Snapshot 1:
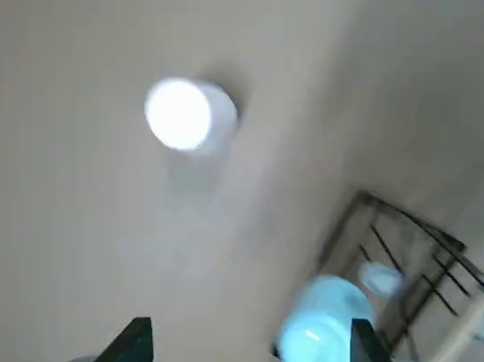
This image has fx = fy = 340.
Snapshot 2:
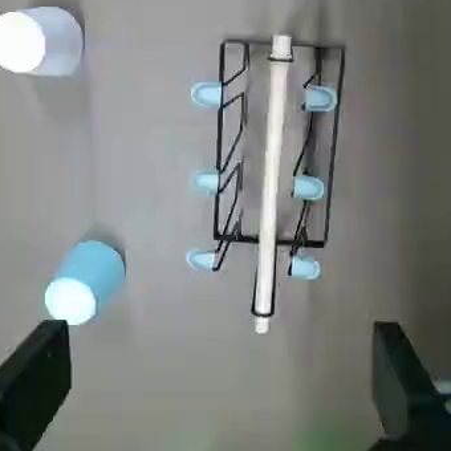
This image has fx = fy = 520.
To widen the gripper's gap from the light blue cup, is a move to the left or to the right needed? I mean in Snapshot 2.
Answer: Right.
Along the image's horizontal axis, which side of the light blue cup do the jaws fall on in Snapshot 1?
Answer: Left.
